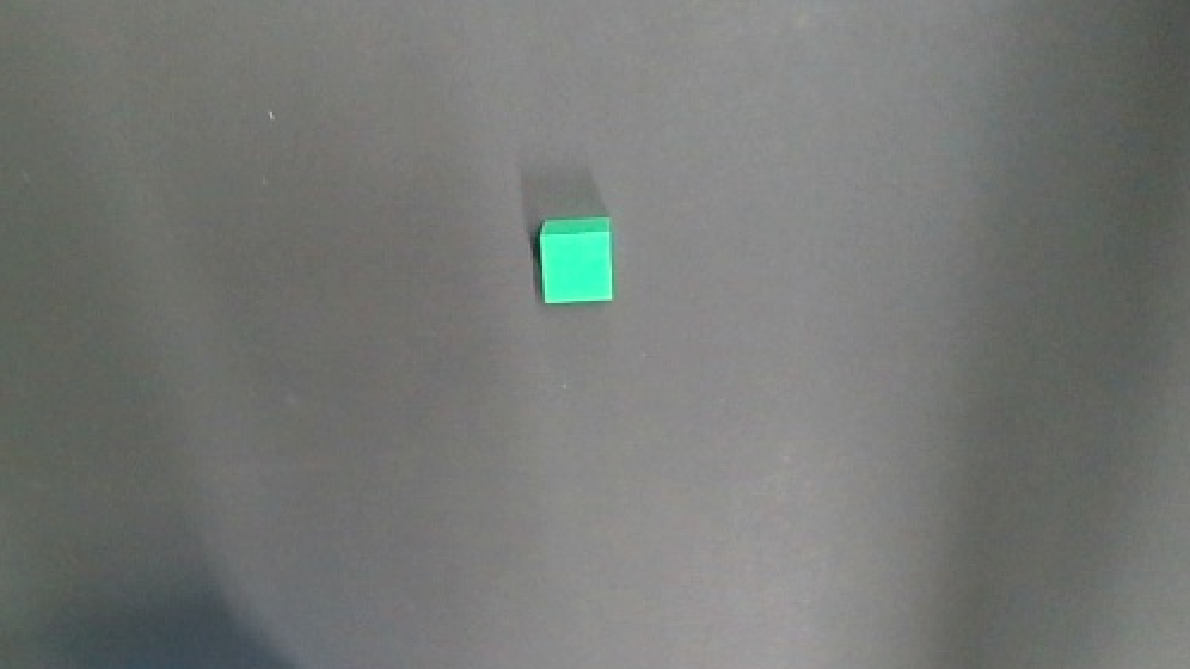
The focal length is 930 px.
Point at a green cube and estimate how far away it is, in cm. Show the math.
Position in the image: (574, 242)
Edges: (577, 218), (577, 302)
Apparent size = 302 − 218 = 84 px
True size ≈ 4.1 cm
Distance from the camera = focal length × true size ÷ apparent size = 930 × 4.1 ÷ 84 = 45.4 cm
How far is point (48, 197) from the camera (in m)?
0.51
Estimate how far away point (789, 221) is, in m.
0.48
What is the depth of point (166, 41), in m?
0.46
